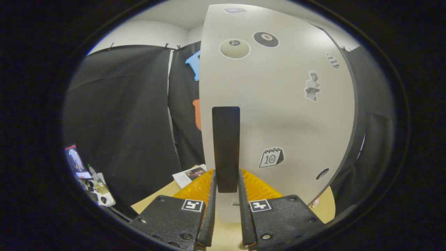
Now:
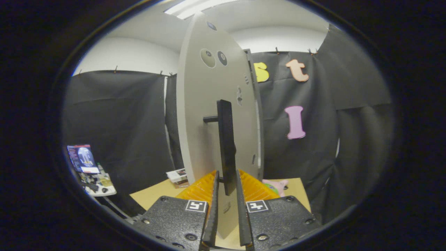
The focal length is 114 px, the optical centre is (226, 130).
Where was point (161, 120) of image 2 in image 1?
[163, 103]
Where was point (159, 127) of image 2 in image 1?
[159, 109]
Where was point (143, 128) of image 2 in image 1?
[141, 111]
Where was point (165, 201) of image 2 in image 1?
on the gripper
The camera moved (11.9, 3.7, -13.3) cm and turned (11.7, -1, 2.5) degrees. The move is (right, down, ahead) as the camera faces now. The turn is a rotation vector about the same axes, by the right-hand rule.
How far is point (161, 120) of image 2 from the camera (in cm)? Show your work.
Same point in image 1: (163, 103)
Lens distortion: too large to triangulate
Estimated depth ≈ 119.9 cm
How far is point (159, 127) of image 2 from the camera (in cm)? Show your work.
Same point in image 1: (159, 109)
Lens distortion: too large to triangulate
Estimated depth ≈ 117.4 cm
